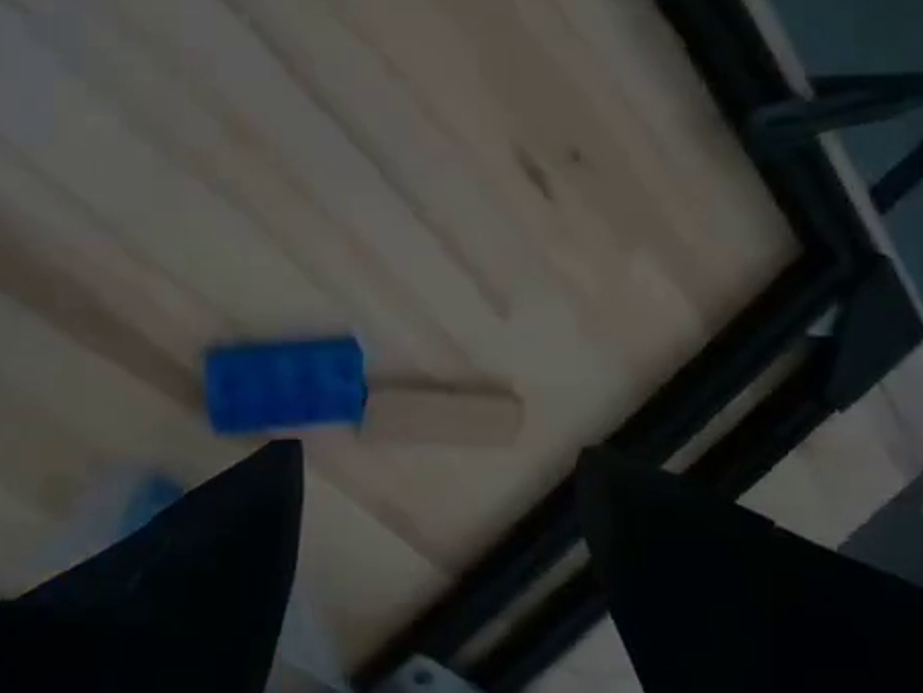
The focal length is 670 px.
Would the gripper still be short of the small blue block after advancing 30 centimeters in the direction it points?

nope

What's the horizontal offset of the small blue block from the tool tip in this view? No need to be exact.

5 centimeters to the left

